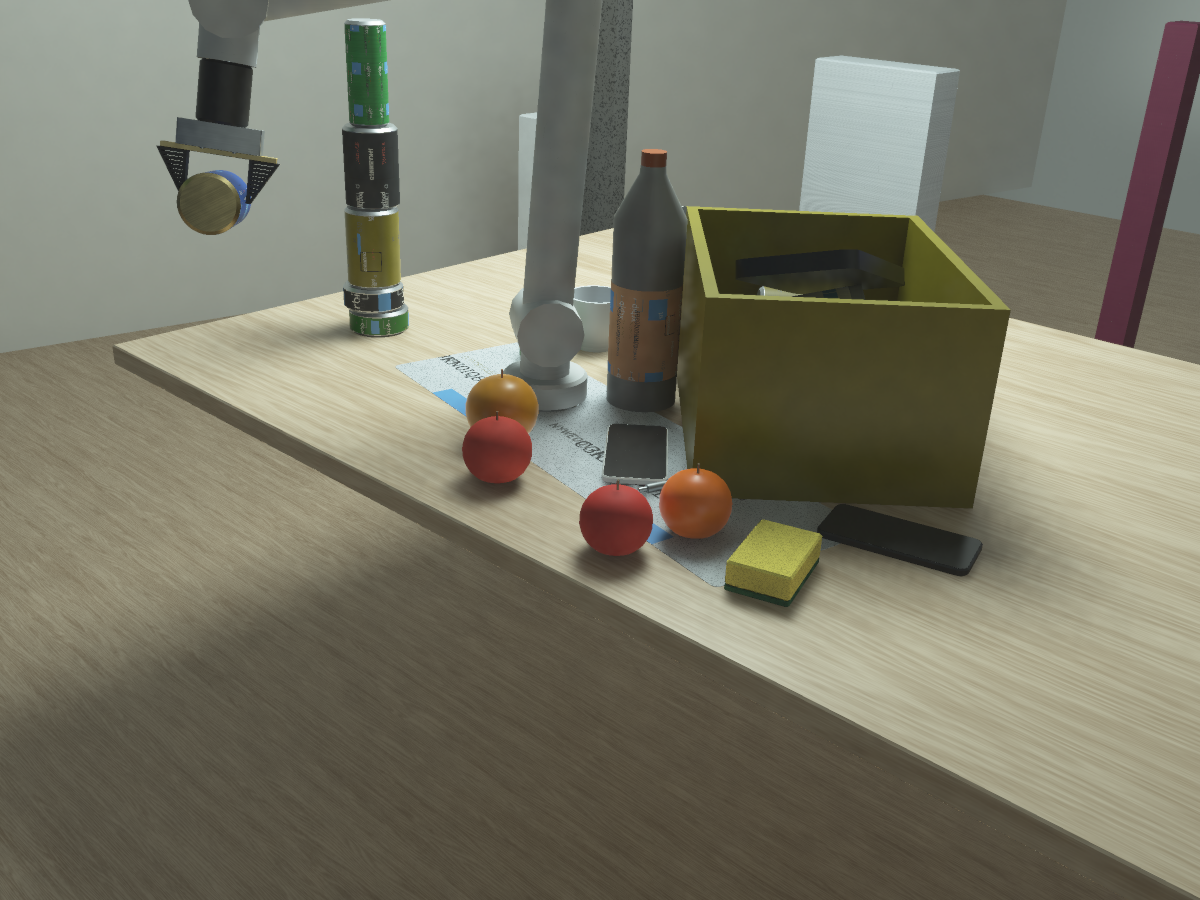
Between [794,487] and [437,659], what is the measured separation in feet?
3.11

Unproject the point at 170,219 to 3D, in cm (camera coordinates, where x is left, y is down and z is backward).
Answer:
(124.8, -67.0, -337.3)

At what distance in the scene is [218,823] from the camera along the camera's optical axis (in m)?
1.61

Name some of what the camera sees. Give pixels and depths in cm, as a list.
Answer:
- bottle (646, 291): 137.6 cm
- can (380, 323): 164.6 cm

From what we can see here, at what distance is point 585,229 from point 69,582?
4.941ft

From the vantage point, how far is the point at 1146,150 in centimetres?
259.6

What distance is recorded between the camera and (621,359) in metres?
1.42

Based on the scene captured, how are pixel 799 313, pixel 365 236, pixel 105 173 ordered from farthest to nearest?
pixel 105 173, pixel 365 236, pixel 799 313

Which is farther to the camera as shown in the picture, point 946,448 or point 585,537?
point 946,448

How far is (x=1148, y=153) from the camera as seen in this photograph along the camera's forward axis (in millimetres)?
2595

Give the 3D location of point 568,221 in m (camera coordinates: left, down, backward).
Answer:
(0.037, -0.267, -1.356)

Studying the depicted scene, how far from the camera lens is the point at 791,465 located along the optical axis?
1.22m

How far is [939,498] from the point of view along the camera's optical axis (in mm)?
1228

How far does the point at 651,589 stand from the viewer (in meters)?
1.06

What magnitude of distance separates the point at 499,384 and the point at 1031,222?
446.9 cm

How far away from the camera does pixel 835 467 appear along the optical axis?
1216mm

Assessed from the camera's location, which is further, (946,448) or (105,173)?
(105,173)

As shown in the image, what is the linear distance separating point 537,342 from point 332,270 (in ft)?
8.24
